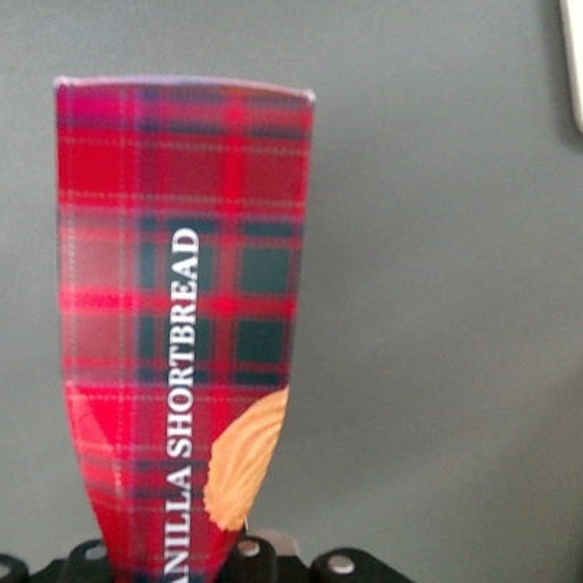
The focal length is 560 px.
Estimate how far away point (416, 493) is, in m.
0.478
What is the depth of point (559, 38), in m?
0.373
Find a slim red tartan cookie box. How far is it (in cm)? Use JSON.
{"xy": [183, 170], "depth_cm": 8.7}
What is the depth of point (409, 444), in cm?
45.9
